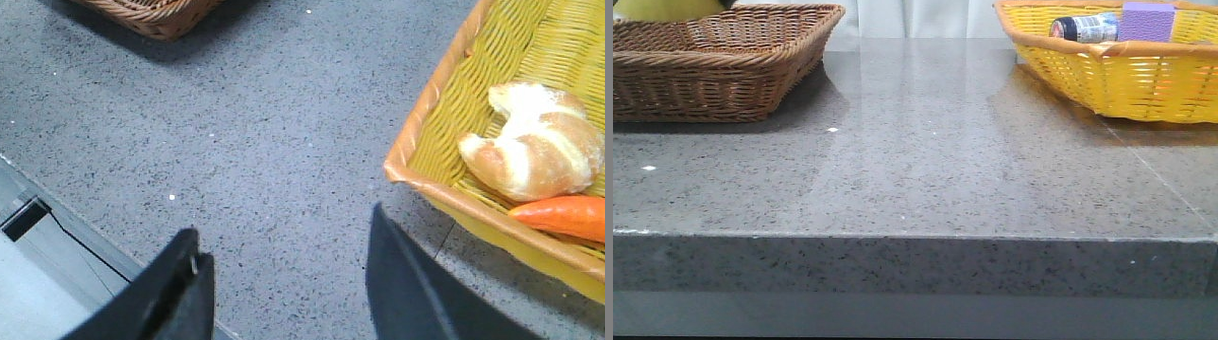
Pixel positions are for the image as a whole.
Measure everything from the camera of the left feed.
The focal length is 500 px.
Question: Robot self-check: advance 20 inches in gripper direction; still short of the bread roll at (534,141)?
Answer: no

Question: In the left-right direction, how far is the orange carrot at (564,215) from the fingers? (Unit: inches) No need to be exact. Tell me briefly.
Answer: About 7 inches to the right, I think.

Question: Going 10 inches along the direction the fingers point: short of the orange carrot at (564,215) still?
Answer: no

Question: From the wrist camera, does the bread roll at (534,141) show up left or right of the gripper? Tell me briefly.
Answer: Should be right.

